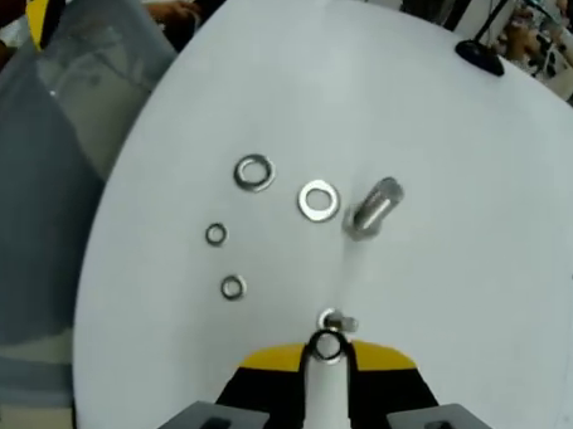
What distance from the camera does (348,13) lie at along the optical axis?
0.352 m

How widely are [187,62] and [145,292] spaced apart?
27.8 centimetres

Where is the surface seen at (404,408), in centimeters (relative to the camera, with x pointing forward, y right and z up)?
(5.6, 3.2, -5.5)

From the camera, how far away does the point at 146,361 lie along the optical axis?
172 millimetres

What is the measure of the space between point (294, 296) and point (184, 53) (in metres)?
0.335

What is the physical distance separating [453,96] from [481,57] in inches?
6.24

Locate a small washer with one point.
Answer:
(325,349)

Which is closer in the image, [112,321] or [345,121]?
[112,321]

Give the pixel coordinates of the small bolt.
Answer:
(338, 322)

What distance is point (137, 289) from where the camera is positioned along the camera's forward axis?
0.633 ft

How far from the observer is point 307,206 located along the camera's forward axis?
220 mm

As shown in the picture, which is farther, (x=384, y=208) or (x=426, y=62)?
(x=426, y=62)

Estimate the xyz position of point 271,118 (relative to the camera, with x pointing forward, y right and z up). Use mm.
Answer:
(255, -17, 95)

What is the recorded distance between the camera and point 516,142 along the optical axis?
0.885 feet

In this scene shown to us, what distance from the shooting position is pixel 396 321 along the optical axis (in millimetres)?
189

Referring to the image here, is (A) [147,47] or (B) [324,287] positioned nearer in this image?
(B) [324,287]

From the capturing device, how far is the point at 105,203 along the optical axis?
0.220 meters

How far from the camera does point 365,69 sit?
29.1 cm

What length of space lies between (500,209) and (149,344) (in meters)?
0.371
